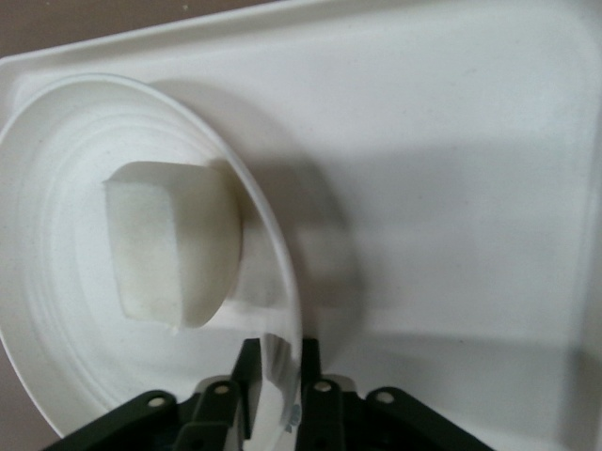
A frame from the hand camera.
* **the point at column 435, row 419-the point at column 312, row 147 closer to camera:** the point at column 435, row 419
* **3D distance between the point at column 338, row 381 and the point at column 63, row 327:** 182 mm
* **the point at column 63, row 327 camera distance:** 222 mm
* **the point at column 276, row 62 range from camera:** 138 mm
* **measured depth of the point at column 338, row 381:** 138 mm
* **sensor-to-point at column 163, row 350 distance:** 198 mm
